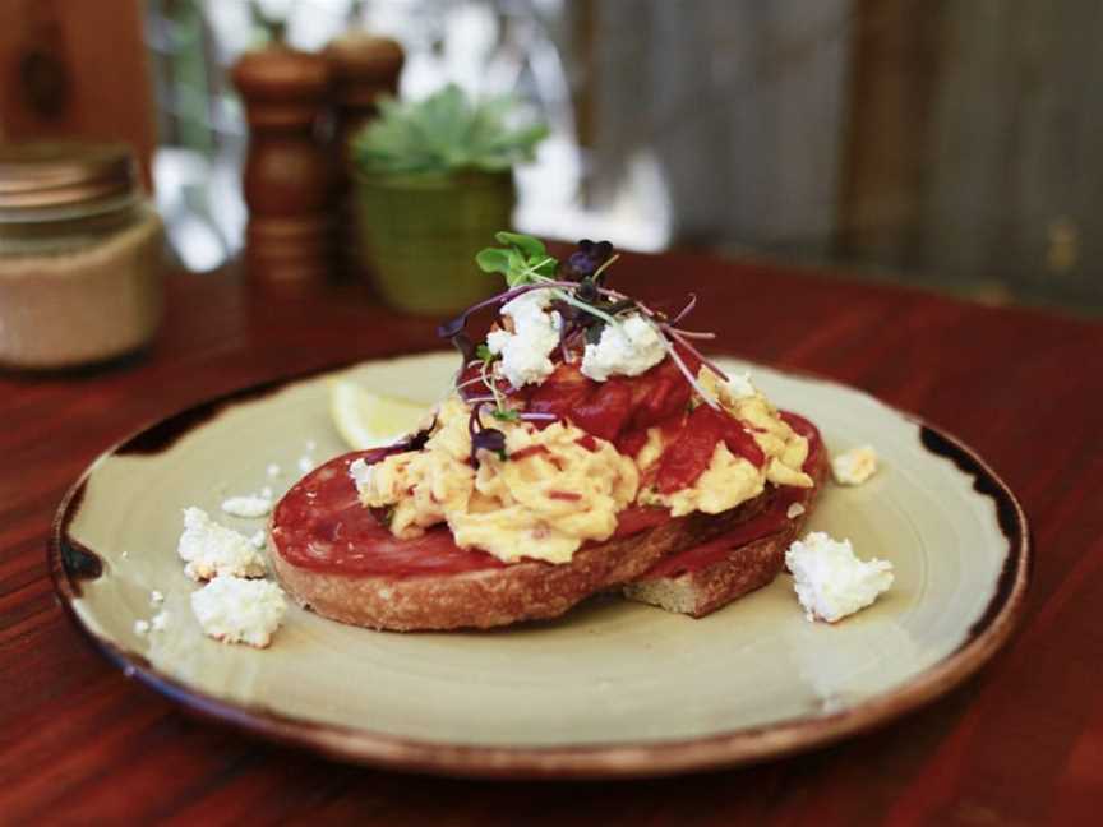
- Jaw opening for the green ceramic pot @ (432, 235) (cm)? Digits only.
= 7.5
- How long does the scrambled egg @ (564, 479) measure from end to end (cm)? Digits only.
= 12.7
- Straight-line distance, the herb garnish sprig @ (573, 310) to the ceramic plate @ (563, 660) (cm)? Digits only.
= 10.9
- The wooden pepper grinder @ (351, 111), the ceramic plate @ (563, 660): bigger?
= ceramic plate
